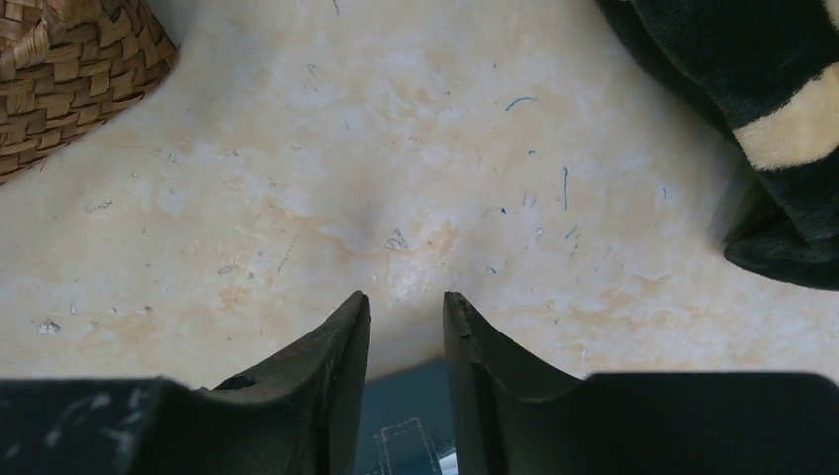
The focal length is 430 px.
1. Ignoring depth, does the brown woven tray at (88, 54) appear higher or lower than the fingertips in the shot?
In the shot, the brown woven tray at (88, 54) appears higher than the fingertips.
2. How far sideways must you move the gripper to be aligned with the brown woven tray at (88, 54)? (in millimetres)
Something like 105mm left.
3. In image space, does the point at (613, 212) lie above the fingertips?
Yes.
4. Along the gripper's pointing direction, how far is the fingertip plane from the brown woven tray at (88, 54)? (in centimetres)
About 5.6cm along the axis.
